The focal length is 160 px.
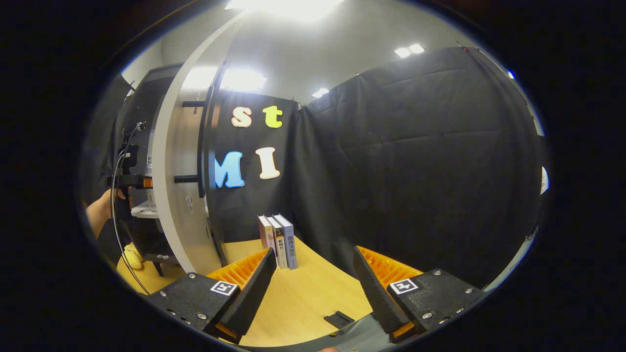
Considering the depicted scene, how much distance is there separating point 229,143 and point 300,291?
1.378ft

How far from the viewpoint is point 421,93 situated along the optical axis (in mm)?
189

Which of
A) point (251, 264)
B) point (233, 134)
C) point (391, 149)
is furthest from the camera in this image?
point (233, 134)

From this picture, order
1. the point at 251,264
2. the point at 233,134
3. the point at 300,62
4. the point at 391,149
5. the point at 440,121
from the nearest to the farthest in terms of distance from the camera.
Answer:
the point at 251,264 → the point at 440,121 → the point at 391,149 → the point at 233,134 → the point at 300,62

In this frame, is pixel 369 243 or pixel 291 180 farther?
pixel 291 180

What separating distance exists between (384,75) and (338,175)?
29.2 cm

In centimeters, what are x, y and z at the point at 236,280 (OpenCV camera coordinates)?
(-5.1, 7.5, 7.3)

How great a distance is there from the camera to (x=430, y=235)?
206 millimetres

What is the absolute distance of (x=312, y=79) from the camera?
0.834 meters

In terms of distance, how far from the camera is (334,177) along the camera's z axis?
0.384 metres

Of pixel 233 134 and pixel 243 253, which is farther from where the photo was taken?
pixel 233 134

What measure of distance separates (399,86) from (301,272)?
42.9 cm

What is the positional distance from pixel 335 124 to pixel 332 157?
0.313ft

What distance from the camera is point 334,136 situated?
1.230ft

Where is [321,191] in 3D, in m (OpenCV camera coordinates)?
(0.019, 0.037, 0.411)

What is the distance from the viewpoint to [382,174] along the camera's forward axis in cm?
28.6

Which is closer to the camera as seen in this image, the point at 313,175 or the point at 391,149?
the point at 391,149

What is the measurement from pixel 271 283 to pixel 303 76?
1101 mm

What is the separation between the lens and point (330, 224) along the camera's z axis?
1.276ft

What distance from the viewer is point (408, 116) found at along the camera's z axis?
22.2cm

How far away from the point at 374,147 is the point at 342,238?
0.259 metres

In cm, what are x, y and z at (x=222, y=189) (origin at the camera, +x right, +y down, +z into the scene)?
(-23.9, 3.0, 35.9)

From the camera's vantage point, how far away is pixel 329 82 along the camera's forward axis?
87.9 cm
